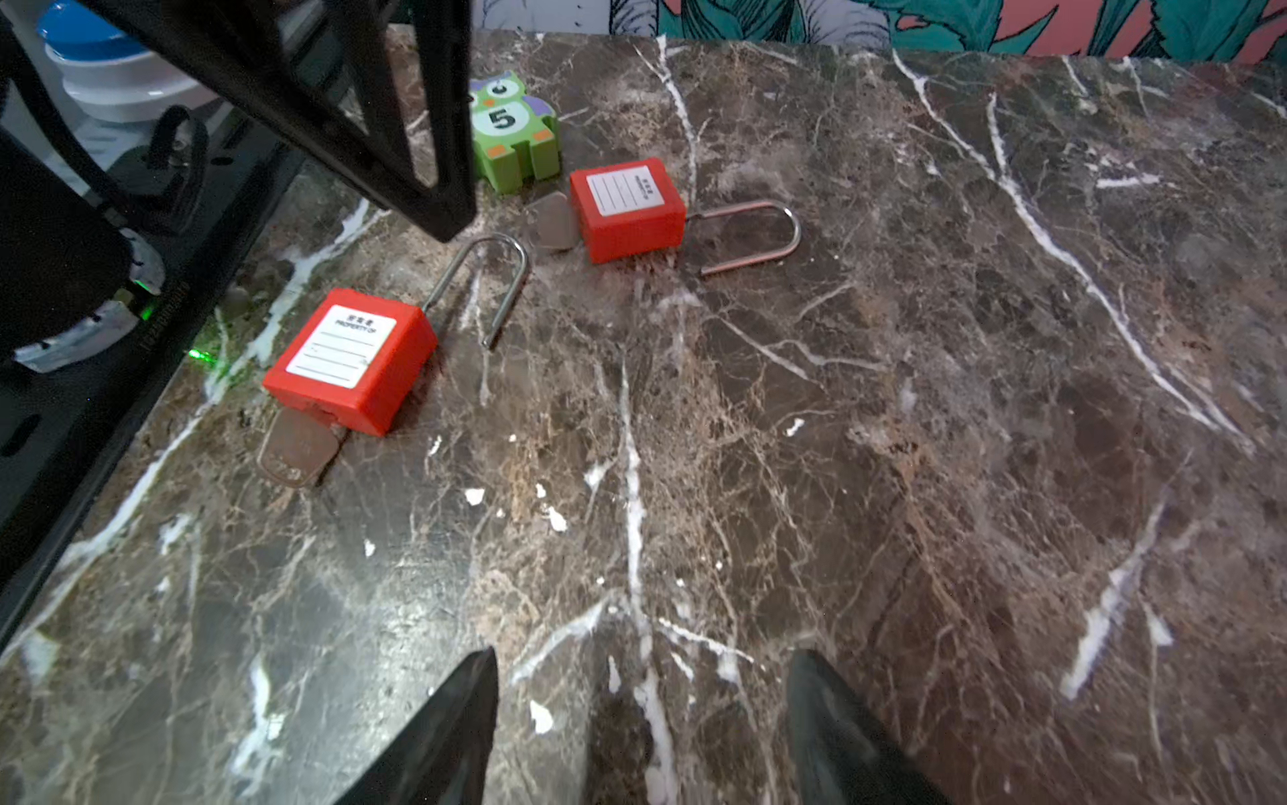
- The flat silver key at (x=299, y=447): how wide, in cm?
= 2.7
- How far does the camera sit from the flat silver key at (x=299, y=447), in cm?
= 16.4
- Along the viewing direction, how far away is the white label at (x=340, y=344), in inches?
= 6.6
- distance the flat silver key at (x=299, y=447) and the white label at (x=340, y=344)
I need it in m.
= 0.038
